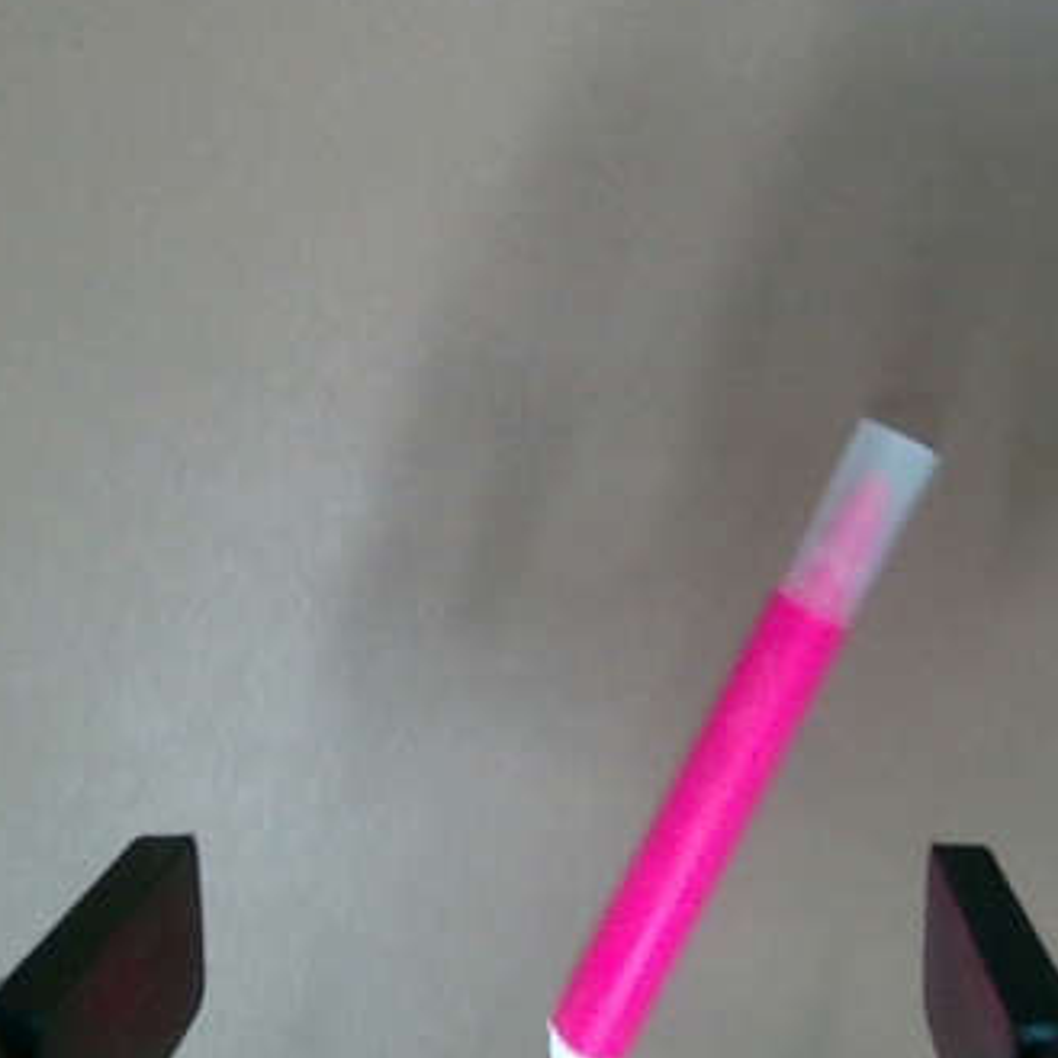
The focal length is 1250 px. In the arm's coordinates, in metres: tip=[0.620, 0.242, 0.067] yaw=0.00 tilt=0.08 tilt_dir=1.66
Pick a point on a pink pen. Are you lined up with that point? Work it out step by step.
Pink pen: pixel (747, 757)
Spot straight below the gripper: (600, 722)
Error right in the picture ≈ 0.027 m
Error up in the picture ≈ -0.005 m
Picture right, in the arm's axes = (cos(yaw), sin(yaw)) = (cos(0.00), sin(0.00)) = (1.000, 0.000)
Picture up, in the arm's axes = (-sin(yaw), cos(yaw)) = (0.000, 1.000)
Move = error right × picture right + error up × picture up = 0.027 × (1.000, 0.000) + (-0.005) × (0.000, 1.000) = (0.027, -0.005) m
Goal = tip + move = (0.620, 0.242) + (0.027, -0.005) = (0.647, 0.237) m
Length of the move = √(0.027² + (-0.005)²) = 0.027 m
Lined up (within 0.02 m)? 0.027 ≥ 0.02, so no
